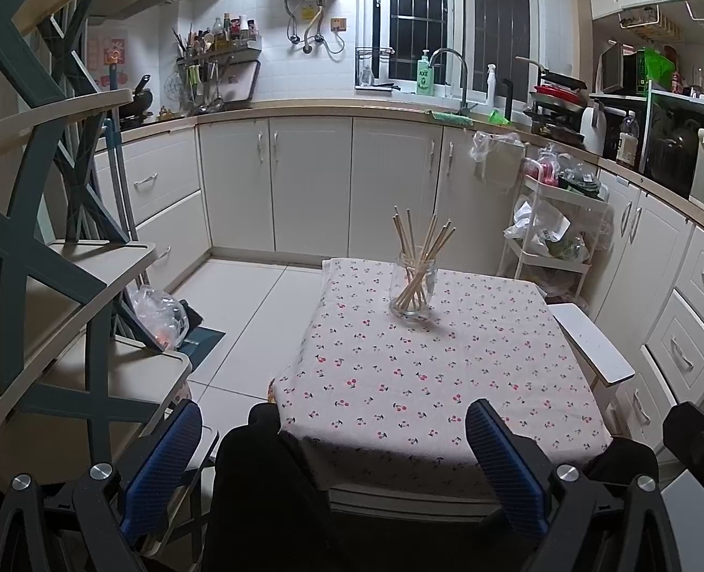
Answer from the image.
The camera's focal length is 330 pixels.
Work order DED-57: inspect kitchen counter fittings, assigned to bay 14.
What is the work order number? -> The work order number is DED-57.
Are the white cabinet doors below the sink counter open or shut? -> The cabinet doors below the sink counter are shut.
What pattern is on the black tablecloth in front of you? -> The tablecloth is pale, with small red prints.
How far from the camera would you say the spot at <131, 359> is? No need to be exact. -> roughly 38 centimetres
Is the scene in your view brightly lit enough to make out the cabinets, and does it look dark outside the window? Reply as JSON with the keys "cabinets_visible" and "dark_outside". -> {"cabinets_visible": true, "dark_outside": true}
